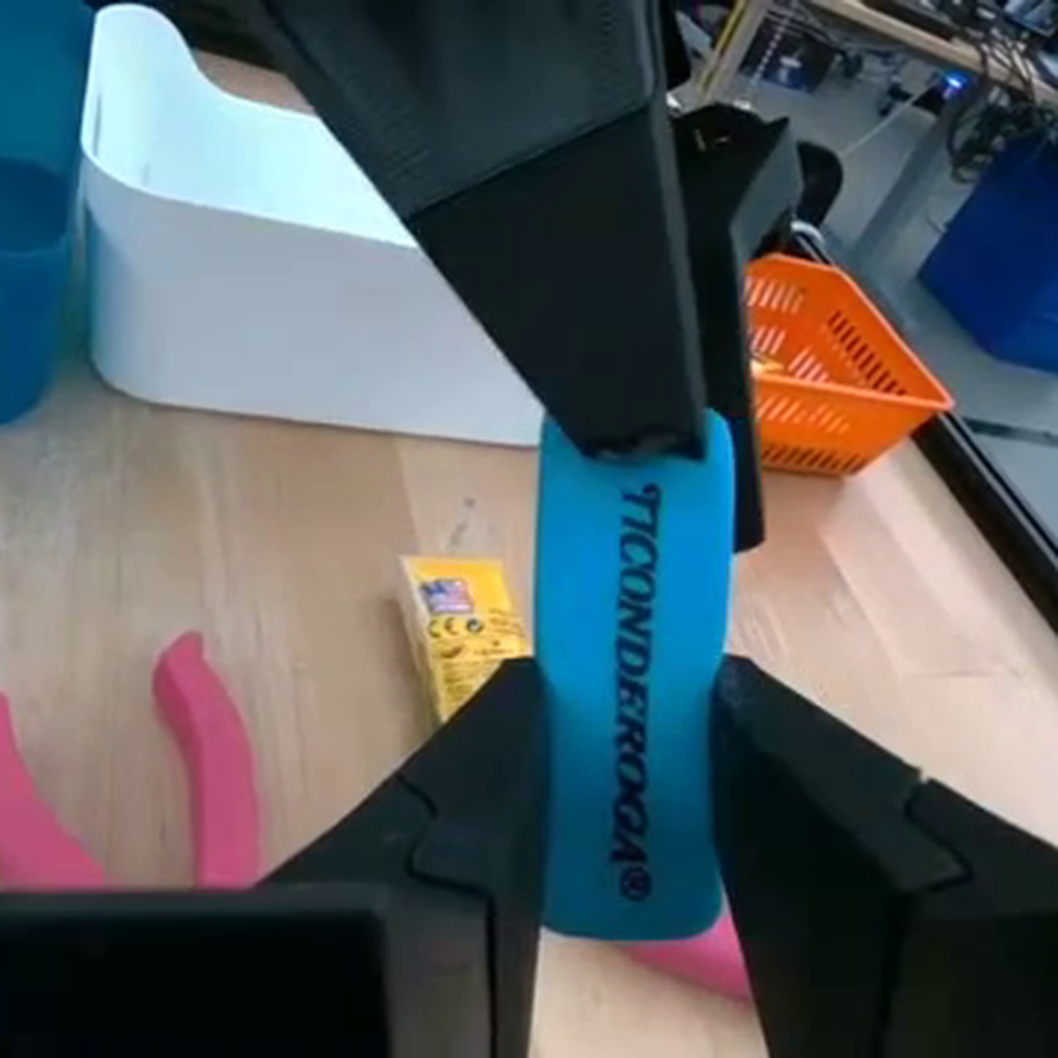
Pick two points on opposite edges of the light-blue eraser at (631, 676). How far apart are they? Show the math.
Real span: about 5.3 cm
Endpoints: (624, 942), (638, 457)
Apparent span = sqrt((638 - 624)^2 + (942 - 457)^2) = 485 px
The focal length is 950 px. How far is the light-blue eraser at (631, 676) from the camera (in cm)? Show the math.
Depth = focal length * real span / apparent span = 950 * 5.3 / 485 = 10.4 cm
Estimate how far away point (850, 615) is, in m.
0.39
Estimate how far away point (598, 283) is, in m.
0.10
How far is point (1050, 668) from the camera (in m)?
0.41
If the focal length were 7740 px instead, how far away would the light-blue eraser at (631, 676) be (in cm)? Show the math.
Depth = focal length * real span / apparent span = 7740 * 5.3 / 485 = 84.6 cm
